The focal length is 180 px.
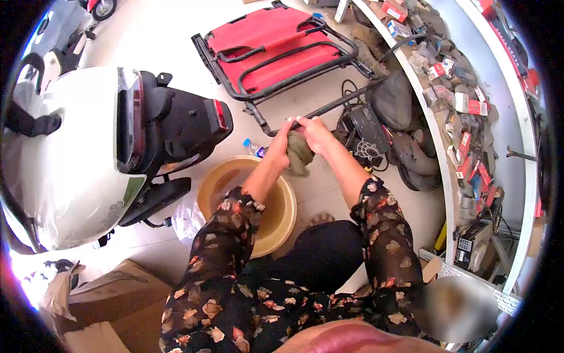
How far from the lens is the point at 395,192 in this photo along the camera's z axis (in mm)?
838

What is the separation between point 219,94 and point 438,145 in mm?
945

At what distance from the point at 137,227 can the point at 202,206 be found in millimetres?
607

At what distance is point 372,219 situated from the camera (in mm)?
281

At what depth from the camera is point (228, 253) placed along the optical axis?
0.316 metres

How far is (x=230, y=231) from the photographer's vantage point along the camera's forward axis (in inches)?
14.05

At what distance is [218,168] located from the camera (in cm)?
67.8

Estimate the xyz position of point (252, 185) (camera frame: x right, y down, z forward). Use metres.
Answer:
(-0.053, 0.032, 0.405)

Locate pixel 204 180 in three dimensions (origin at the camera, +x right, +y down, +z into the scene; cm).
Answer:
(-26.6, 3.8, 64.0)

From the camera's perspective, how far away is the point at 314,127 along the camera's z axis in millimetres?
405

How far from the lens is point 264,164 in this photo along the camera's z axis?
425 mm

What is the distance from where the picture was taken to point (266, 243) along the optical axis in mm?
602

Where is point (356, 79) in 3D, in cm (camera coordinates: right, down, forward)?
(39.8, -45.6, 75.7)

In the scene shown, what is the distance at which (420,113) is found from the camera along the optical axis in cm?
63.9
